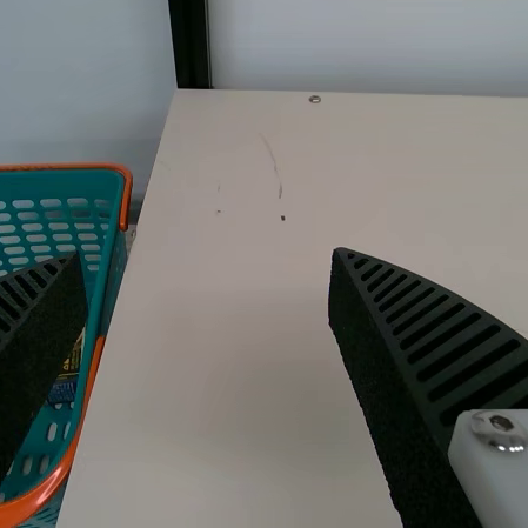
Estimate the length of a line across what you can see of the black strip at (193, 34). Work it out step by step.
True span ≈ 3.9 cm
Edges: (172, 36), (207, 34)
Apparent span = sqrt((207 - 172)^2 + (36 - 34)^2) = 35 px
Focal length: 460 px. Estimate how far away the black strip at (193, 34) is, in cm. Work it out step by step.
Distance = focal length * true span / apparent span = 460 * 3.9 / 35 = 51.3 cm
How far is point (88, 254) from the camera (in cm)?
61.5
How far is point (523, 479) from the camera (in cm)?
6.1
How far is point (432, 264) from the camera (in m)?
0.373
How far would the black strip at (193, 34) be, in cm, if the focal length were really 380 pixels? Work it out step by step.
Distance = focal length * true span / apparent span = 380 * 3.9 / 35 = 42.3 cm
